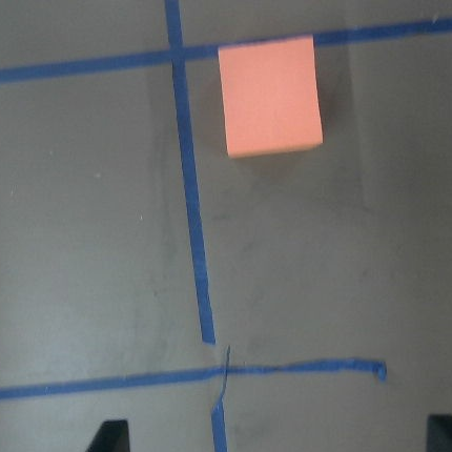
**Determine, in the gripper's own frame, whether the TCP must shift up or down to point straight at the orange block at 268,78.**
up

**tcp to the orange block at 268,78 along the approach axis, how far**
about 0.158 metres

